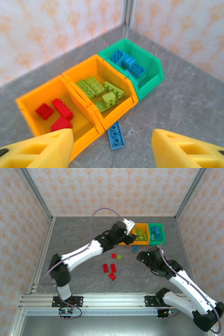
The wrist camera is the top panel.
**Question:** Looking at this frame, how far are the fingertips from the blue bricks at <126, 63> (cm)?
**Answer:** Roughly 36.6 cm.

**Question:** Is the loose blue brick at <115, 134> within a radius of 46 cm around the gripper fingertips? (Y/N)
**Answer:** Y

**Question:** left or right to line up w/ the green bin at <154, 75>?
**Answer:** Looks like right.

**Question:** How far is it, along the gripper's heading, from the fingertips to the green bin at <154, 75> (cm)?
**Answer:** 33.8 cm.

